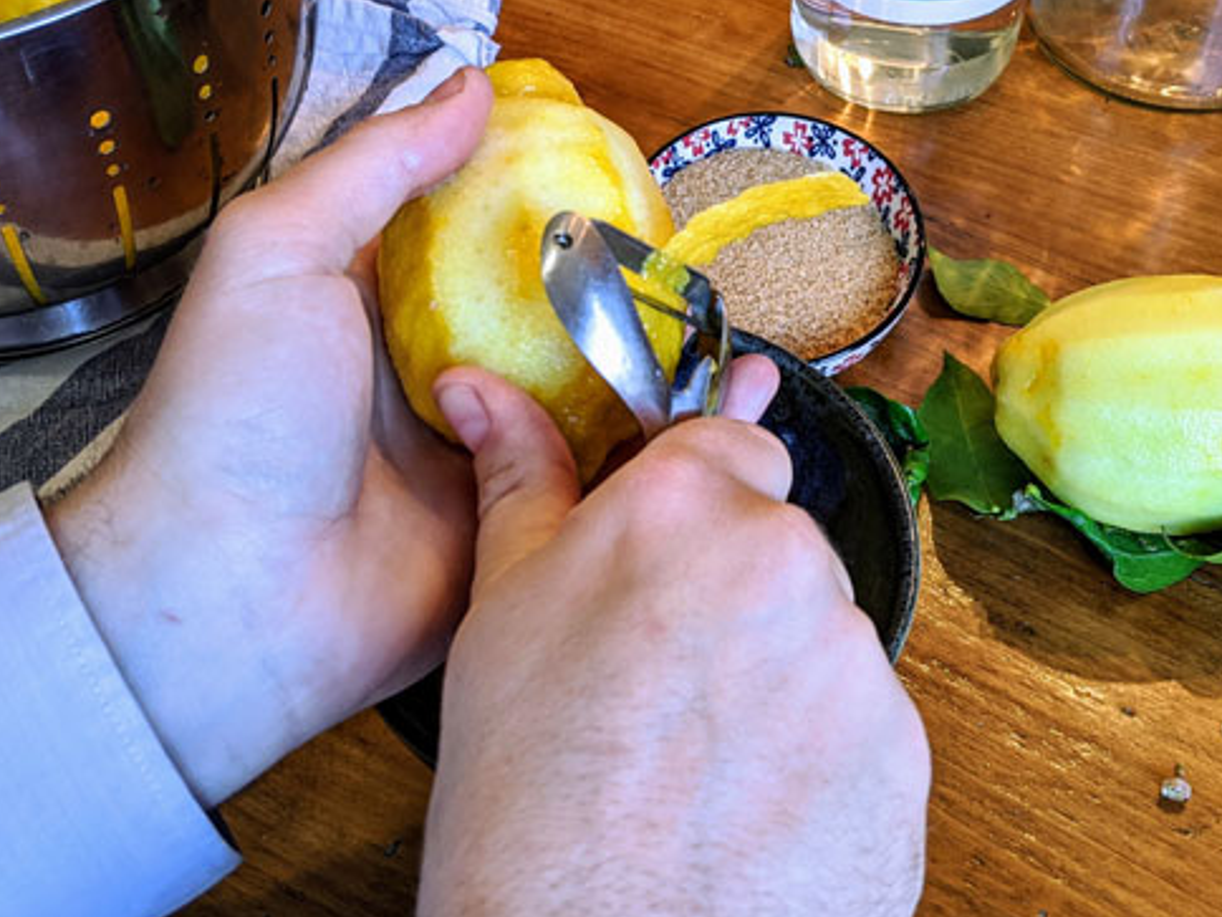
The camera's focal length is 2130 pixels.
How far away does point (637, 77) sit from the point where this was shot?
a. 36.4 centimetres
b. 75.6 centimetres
b
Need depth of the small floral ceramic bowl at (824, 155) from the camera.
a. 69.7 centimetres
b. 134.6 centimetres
a
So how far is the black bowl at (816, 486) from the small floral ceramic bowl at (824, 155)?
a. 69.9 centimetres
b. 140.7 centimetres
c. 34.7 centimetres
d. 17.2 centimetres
d
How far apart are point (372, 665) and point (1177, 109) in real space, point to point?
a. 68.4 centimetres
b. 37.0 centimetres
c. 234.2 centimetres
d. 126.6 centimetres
b
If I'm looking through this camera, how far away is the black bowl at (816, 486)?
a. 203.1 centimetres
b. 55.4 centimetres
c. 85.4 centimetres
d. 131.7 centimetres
b
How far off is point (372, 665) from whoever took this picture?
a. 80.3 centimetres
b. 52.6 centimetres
b
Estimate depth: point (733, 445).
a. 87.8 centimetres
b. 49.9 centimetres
b
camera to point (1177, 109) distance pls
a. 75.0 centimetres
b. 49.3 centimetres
a
